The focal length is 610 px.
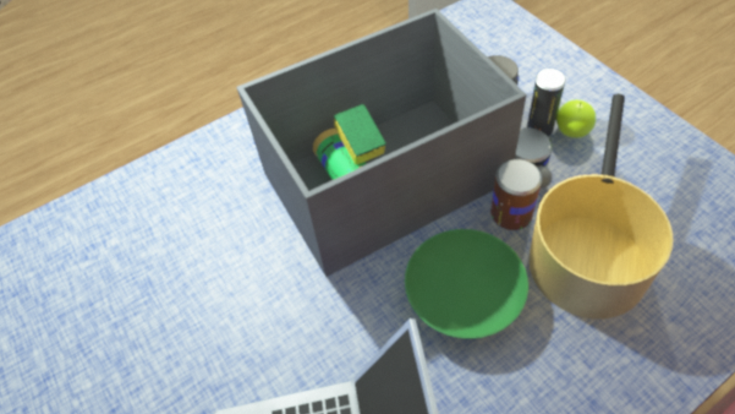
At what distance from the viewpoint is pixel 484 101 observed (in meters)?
1.052

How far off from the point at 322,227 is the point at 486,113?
0.301 m

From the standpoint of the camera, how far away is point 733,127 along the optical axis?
80.90 inches

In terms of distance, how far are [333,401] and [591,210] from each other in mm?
530

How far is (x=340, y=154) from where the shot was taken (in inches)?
43.00

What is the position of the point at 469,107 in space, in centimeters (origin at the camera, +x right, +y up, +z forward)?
(18.7, 18.4, 111.7)

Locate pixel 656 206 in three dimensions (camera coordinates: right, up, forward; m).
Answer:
(0.448, 0.001, 0.930)

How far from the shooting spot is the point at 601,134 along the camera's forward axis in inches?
46.02

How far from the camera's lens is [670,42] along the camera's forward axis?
233.2 centimetres

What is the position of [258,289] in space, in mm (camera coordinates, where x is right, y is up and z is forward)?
(-177, -134, 1024)

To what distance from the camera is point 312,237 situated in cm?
96.0

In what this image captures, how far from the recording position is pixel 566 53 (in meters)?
1.311

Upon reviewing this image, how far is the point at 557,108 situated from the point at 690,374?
0.499 metres

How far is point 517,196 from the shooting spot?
0.971 metres

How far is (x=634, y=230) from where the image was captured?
100.6 cm

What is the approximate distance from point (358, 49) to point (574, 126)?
16.70 inches
